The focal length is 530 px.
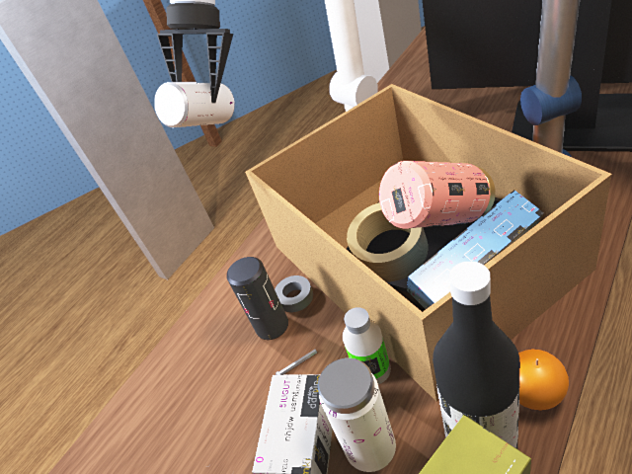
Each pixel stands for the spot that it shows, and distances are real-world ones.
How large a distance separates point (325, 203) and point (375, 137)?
147mm

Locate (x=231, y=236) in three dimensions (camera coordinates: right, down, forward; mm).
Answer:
(-388, -2, 2410)

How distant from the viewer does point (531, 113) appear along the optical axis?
2.654 feet

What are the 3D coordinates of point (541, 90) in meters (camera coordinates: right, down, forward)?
(0.330, -0.215, 0.779)

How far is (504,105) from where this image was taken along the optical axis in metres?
1.076

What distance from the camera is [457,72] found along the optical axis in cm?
98.4

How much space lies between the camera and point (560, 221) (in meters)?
0.615

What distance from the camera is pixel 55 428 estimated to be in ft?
6.175

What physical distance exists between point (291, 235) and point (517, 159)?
341 mm

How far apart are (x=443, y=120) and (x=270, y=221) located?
32.0 centimetres

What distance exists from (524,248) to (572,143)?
16.89 inches

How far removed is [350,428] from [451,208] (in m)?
0.273

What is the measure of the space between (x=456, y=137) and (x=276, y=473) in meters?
0.550

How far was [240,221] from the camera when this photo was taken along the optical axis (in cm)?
247.2

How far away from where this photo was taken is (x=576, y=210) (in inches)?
24.56

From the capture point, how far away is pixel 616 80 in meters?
0.895

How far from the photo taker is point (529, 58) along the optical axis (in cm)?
92.0

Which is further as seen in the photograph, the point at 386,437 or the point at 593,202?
the point at 593,202

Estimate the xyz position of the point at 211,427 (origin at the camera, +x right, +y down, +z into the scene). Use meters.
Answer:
(-0.141, 0.257, 0.711)
